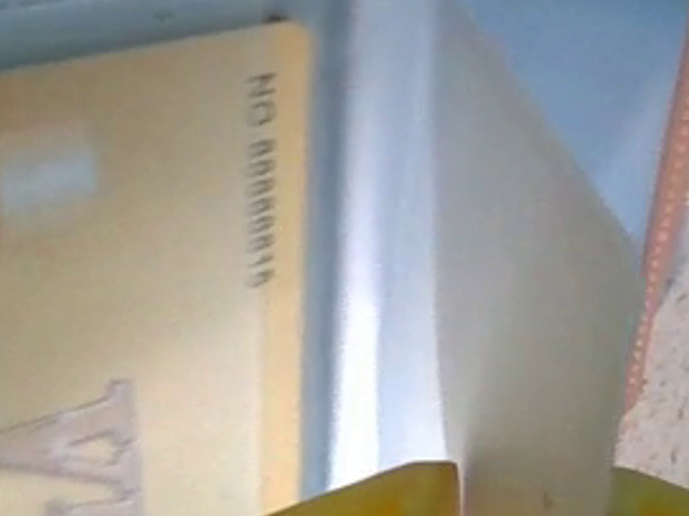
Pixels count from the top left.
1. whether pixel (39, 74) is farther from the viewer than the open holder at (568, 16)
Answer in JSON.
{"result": false}
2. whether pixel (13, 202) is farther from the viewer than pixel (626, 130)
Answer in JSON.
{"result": false}
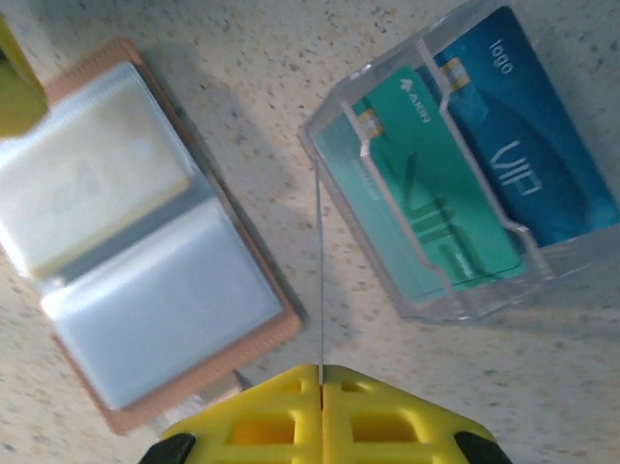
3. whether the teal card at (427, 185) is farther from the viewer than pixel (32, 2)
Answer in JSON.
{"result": false}
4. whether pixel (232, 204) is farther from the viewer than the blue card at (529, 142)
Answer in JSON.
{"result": true}
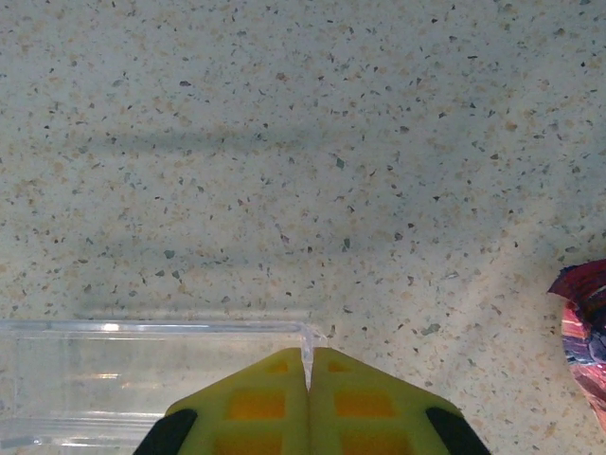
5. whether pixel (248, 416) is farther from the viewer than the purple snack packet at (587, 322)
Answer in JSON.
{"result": false}
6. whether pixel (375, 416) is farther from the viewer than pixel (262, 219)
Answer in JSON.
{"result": false}
